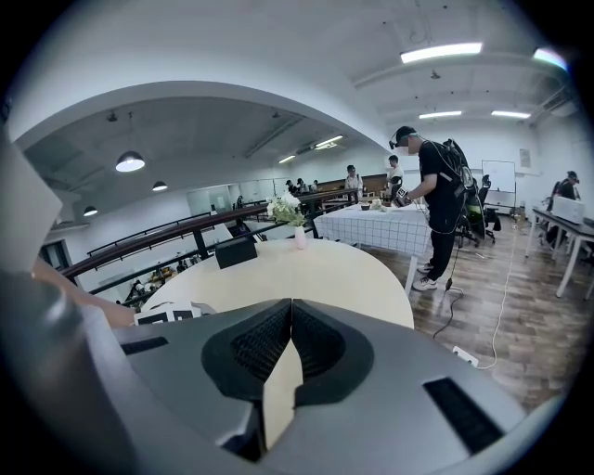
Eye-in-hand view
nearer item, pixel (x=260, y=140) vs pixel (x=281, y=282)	pixel (x=281, y=282)
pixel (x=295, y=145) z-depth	17.3 ft
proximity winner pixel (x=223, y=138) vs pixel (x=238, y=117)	pixel (x=238, y=117)
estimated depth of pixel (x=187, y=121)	7.7 ft
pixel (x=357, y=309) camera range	1.1 ft
